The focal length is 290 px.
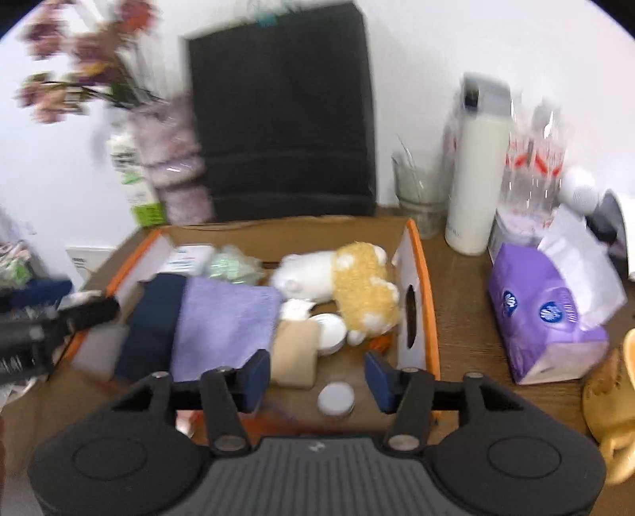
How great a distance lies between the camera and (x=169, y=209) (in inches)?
18.79

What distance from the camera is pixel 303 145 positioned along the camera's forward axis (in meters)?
0.344

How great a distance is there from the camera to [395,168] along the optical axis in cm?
36.3

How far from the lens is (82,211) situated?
0.718m

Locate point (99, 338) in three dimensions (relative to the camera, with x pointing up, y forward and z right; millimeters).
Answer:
(-53, 240, -225)

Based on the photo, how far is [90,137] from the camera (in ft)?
1.694

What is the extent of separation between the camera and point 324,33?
0.238 metres

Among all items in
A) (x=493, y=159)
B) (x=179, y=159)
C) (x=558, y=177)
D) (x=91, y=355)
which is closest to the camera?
(x=91, y=355)

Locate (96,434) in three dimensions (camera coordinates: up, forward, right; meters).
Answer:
(-0.034, 0.047, -0.051)

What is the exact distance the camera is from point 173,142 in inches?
14.87

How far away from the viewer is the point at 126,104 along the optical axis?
1.114ft

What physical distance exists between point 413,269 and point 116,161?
54.8 centimetres

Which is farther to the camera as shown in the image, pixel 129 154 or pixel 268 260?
pixel 129 154

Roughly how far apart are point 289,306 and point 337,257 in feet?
0.219

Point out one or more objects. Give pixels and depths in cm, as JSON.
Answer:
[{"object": "folded purple cloth", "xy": [226, 318], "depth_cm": 27.4}, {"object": "small round lid", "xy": [336, 399], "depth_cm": 22.8}, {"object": "white flask", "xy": [476, 179], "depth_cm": 29.0}, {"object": "plush toy", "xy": [357, 290], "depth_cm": 26.3}, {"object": "brown wooden table", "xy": [468, 318], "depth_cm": 28.3}, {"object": "cardboard box", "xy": [421, 286], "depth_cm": 23.6}]

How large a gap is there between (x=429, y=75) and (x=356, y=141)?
0.558 feet

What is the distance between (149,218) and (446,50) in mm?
601
